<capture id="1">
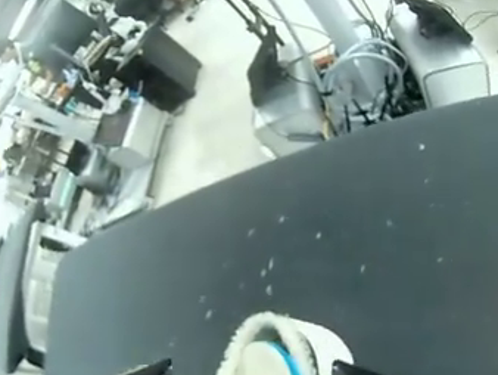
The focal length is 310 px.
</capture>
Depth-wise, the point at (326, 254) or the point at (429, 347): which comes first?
The point at (429, 347)
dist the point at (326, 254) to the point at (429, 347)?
9.8 cm
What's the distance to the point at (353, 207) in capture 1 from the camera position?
21.9 cm
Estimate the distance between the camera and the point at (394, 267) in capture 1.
18.1 cm
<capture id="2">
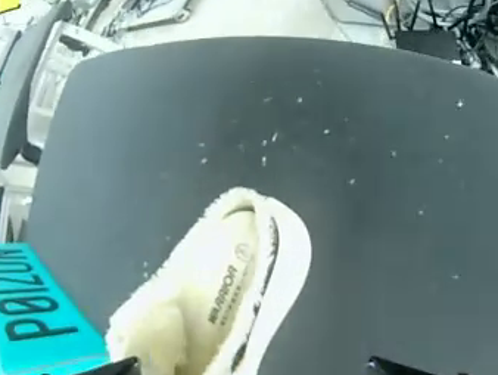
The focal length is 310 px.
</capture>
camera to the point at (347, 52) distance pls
23.6 cm
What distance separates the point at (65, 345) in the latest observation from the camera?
28.9 cm
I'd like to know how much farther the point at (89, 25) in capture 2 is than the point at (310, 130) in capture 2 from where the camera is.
219.7 cm
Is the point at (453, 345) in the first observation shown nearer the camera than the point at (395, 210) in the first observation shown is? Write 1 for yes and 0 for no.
1
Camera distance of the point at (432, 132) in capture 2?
18.9 cm
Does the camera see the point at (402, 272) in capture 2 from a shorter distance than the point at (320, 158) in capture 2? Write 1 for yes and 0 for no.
1
